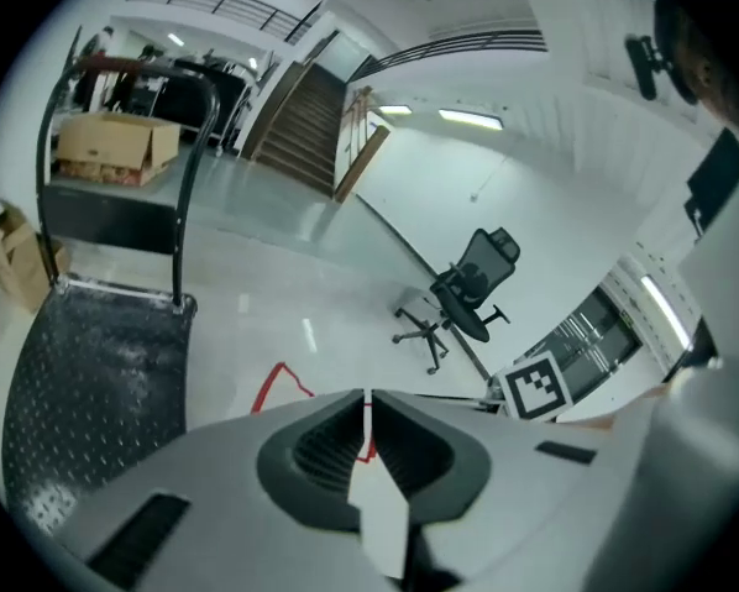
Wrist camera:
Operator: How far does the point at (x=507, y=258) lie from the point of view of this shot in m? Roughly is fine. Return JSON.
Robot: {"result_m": 1.4}
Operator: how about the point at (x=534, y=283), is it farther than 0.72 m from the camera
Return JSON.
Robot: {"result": true}
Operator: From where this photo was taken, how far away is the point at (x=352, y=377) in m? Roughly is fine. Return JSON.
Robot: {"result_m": 1.0}
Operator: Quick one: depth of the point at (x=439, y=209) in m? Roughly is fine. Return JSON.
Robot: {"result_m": 2.8}
